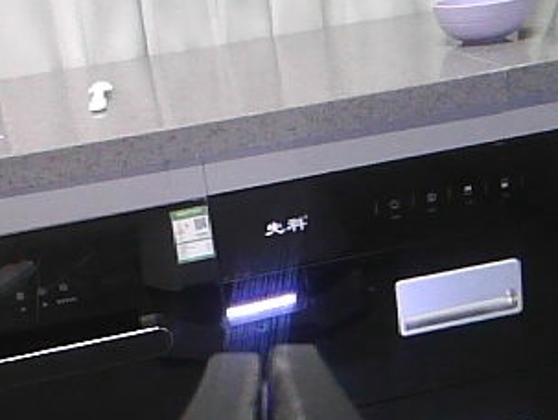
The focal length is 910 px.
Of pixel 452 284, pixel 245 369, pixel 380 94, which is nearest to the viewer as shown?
pixel 245 369

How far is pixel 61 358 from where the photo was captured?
1.046 m

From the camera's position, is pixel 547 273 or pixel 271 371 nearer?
pixel 271 371

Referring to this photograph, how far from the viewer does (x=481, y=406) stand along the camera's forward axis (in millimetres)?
1214

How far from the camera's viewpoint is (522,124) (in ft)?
3.636

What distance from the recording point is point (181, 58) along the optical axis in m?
1.524

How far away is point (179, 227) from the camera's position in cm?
106.0

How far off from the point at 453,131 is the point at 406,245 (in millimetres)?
151

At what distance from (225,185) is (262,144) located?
0.066 m

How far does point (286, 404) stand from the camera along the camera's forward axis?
0.337ft

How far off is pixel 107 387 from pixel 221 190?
0.274 meters

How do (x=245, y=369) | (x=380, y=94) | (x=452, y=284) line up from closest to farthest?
1. (x=245, y=369)
2. (x=380, y=94)
3. (x=452, y=284)

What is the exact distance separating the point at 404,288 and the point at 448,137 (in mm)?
196

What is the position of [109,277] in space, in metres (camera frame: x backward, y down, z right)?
(-1.060, 0.078, -0.196)

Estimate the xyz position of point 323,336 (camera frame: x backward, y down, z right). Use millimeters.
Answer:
(-1137, 156, 55)

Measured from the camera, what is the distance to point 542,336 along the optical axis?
3.941ft

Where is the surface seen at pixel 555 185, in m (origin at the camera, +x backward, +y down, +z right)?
(-1.143, -0.031, 0.342)

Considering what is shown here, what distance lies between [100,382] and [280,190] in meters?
0.312

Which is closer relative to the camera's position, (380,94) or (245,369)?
(245,369)

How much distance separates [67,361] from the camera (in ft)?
3.448

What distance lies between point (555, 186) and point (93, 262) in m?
0.570

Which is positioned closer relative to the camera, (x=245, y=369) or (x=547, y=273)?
(x=245, y=369)

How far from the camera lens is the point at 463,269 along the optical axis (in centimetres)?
115.1
